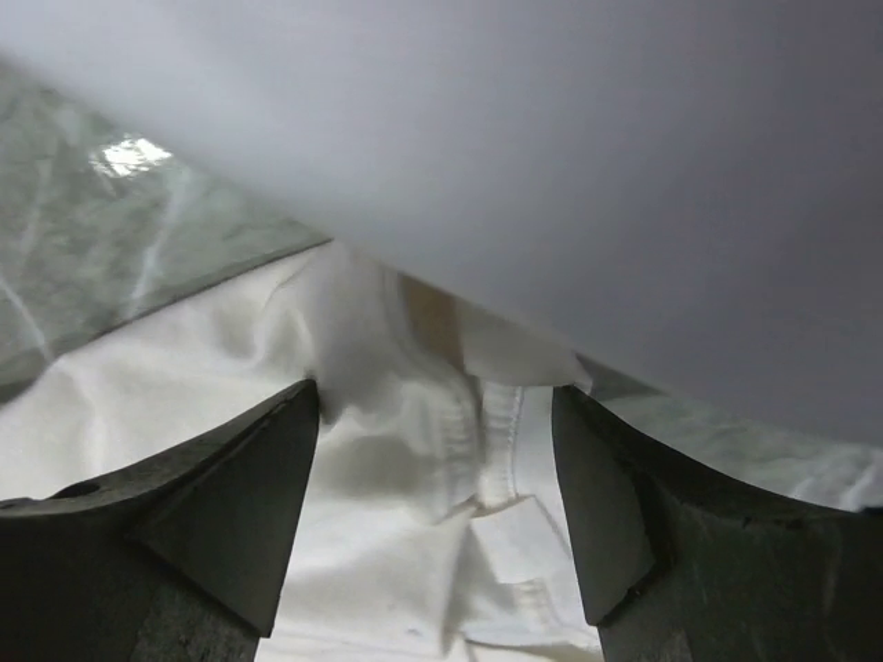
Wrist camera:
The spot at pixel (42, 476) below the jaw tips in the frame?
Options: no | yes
yes

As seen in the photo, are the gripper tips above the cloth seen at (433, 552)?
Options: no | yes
yes

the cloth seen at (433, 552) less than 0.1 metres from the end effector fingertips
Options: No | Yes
Yes

